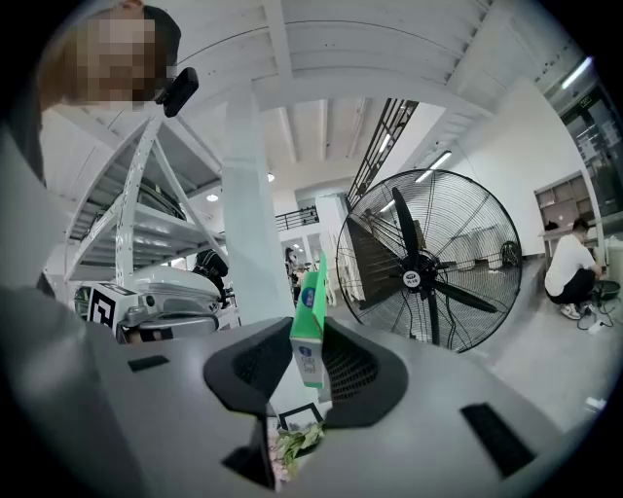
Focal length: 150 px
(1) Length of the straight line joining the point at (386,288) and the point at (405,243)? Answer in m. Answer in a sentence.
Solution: The vector from the point at (386,288) to the point at (405,243) has a length of 0.221 metres.
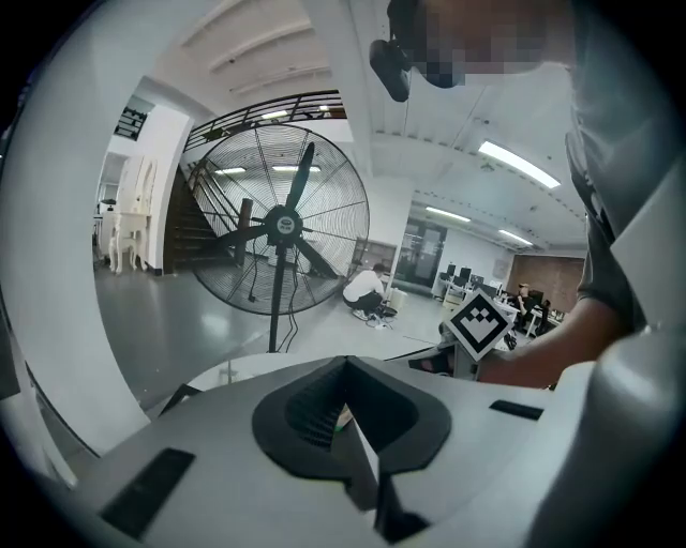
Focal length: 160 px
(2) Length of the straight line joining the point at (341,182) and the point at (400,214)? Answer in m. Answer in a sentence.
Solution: The vector from the point at (341,182) to the point at (400,214) has a length of 3.002 metres.
